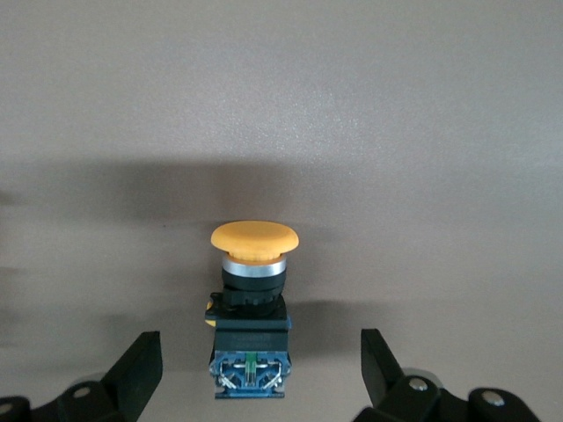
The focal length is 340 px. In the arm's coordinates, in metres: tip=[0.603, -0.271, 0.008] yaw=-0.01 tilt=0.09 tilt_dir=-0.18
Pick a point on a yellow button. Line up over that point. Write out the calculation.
Yellow button: pixel (252, 303)
Going straight down, the gripper lands at: (261, 336)
Gap right in the picture: about -0.003 m
Gap up in the picture: about 0.018 m
Picture right, in the arm's axes = (cos(yaw), sin(yaw)) = (cos(-0.01), sin(-0.01)) = (1.000, -0.010)
Picture up, in the arm's axes = (-sin(yaw), cos(yaw)) = (0.010, 1.000)
Move = gap right * picture right + gap up * picture up = -0.003 * (1.000, -0.010) + 0.018 * (0.010, 1.000) = (-0.003, 0.018) m
Goal = tip + move = (0.603, -0.271) + (-0.003, 0.018) = (0.600, -0.253) m
Distance to move = sqrt((-0.003)^2 + 0.018^2) = 0.018 m
Lined up before the move (within 0.02 m)? 0.018 < 0.02, so yes
